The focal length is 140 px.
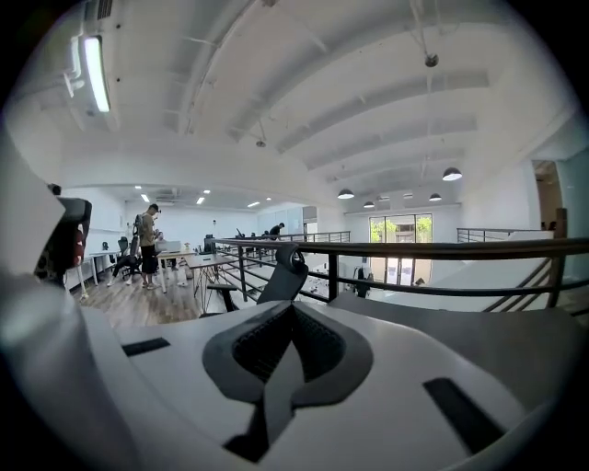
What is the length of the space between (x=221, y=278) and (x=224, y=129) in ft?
11.685

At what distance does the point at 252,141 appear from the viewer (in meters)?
3.352

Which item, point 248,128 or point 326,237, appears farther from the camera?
point 326,237

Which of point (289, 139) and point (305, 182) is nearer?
point (289, 139)

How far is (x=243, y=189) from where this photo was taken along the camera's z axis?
11.576ft

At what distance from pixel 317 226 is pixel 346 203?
2.608 metres

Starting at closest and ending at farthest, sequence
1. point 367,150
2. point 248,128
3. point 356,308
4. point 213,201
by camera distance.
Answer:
point 356,308, point 248,128, point 367,150, point 213,201

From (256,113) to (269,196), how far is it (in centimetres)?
234.1

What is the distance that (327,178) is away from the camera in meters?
5.980

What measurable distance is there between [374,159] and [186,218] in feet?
27.131

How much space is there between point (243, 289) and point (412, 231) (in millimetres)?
7260

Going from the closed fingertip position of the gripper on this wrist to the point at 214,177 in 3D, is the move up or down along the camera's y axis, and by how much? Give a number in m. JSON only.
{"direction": "up", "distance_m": 1.421}

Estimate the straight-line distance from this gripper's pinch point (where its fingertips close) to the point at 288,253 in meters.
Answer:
0.716

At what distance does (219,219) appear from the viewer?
5.967 metres

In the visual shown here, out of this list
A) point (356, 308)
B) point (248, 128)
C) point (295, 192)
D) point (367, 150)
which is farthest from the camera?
point (295, 192)

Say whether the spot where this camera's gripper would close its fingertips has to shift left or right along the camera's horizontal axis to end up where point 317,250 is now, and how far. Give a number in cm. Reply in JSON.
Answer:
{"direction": "right", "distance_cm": 15.9}

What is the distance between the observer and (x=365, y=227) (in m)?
6.715

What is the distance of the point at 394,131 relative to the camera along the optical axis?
285.2cm

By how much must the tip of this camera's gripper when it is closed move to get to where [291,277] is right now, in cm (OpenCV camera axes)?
(-1.2, 21.4, 72.4)

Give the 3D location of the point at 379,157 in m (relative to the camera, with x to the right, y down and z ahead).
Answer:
(3.022, -2.703, 4.133)

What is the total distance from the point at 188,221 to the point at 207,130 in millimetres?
4580

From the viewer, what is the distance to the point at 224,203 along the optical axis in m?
5.974

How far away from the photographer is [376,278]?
292.66 inches

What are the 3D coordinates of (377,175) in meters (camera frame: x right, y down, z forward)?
(3.569, -2.513, 5.194)

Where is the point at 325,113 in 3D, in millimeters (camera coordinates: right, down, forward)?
(728, -2836, 2641)

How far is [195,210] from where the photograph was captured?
5734mm
